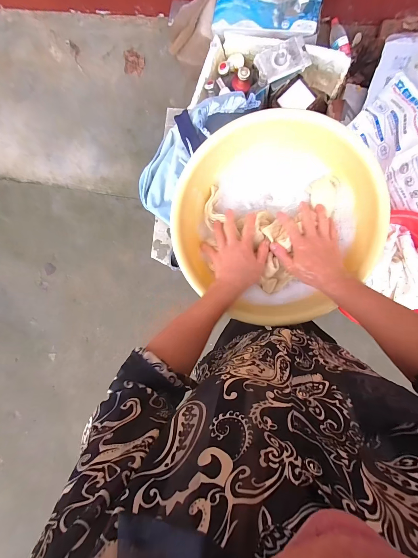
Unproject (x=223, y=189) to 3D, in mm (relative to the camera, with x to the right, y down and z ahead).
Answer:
(32, -198, 561)

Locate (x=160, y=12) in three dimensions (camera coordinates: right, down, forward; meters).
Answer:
(-0.274, -1.499, 1.439)

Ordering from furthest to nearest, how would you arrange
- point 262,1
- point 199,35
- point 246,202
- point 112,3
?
point 112,3, point 199,35, point 262,1, point 246,202

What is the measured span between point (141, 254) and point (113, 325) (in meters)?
0.451

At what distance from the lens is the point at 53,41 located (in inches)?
62.22

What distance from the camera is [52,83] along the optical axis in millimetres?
1588

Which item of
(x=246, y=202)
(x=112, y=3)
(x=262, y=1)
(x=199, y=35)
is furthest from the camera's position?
(x=112, y=3)

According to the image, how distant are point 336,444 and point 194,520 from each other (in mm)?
127

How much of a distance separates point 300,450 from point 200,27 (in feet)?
5.842

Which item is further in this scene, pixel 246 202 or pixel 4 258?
pixel 4 258

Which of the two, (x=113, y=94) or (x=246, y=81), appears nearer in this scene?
(x=246, y=81)

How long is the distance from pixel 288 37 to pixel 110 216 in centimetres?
118.3

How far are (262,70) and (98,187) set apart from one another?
105.2 centimetres

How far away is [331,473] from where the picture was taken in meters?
0.192

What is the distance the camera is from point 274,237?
52.5 centimetres

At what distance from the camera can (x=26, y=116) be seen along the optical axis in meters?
1.599

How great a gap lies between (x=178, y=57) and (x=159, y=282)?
1.251m

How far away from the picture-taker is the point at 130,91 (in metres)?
1.506

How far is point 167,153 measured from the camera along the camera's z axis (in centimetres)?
97.8

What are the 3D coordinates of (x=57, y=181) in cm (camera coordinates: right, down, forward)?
(-94.3, -60.4, 159.0)

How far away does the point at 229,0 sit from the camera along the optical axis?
108.2 cm

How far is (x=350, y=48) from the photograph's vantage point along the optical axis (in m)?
1.252

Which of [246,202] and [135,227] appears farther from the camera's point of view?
[135,227]
